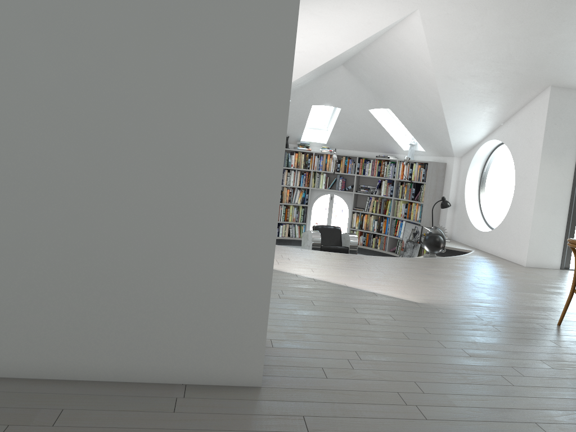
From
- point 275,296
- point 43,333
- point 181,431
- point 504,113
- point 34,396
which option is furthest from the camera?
point 504,113

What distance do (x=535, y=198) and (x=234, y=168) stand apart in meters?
5.69

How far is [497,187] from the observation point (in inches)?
1269

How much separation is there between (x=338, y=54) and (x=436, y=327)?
373cm

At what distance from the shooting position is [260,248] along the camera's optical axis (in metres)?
2.38

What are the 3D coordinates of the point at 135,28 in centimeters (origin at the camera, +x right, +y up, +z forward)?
(-68, 76, 221)

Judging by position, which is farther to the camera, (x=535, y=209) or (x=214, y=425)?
(x=535, y=209)

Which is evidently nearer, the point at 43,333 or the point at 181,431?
the point at 181,431

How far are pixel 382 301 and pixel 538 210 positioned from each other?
366 cm

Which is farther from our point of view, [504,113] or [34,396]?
[504,113]

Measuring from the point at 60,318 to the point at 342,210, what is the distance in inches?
1345

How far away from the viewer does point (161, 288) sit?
234 centimetres

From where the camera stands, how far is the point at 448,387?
2.65 m

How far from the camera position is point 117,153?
88.8 inches

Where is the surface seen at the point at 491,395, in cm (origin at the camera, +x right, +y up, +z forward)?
(107, -102, 262)

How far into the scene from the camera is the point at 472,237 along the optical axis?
8290 mm

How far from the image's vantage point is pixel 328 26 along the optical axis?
5.67 m

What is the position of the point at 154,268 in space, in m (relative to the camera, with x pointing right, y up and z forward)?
(-0.62, -0.31, 2.32)

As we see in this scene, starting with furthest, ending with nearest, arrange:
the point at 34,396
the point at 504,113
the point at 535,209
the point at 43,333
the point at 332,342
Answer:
the point at 504,113, the point at 535,209, the point at 332,342, the point at 43,333, the point at 34,396

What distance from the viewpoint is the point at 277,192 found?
2366mm

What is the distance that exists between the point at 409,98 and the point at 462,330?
4.97m

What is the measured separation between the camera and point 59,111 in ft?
7.24

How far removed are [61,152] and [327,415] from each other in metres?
1.67
